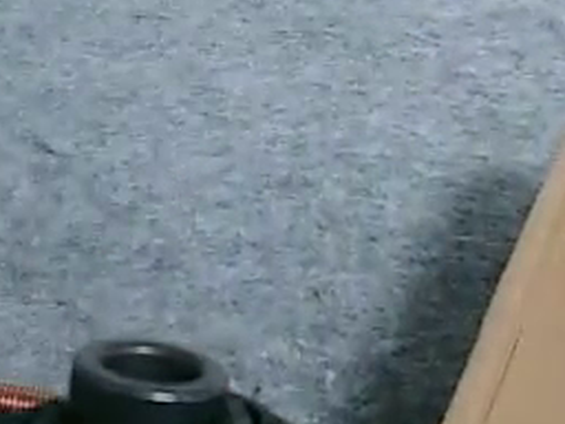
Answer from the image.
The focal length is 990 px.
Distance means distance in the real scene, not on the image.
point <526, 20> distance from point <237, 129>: 5.8 in
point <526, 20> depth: 16.8 in
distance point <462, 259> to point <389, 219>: 1.0 in
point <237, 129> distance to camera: 13.8 in
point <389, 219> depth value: 12.5 in
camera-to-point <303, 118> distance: 14.1 in
